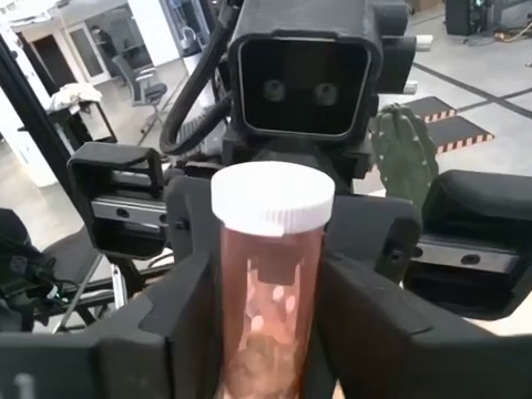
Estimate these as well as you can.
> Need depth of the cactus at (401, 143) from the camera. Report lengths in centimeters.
41.1 centimeters
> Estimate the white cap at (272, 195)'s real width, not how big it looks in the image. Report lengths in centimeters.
2.7 centimeters
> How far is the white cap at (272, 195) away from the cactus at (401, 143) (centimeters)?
38.8 centimeters
